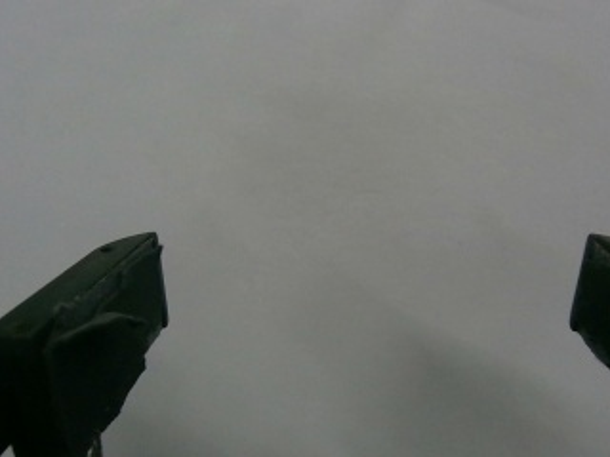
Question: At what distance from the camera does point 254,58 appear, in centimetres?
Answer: 19.0 centimetres.

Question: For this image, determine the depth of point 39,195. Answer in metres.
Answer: 0.164 metres.

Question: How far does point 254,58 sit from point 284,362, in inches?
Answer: 5.3 inches.

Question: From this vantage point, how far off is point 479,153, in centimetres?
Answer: 16.3 centimetres.

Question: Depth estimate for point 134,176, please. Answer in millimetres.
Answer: 166 millimetres.

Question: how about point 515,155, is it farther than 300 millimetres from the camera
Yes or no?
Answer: No.

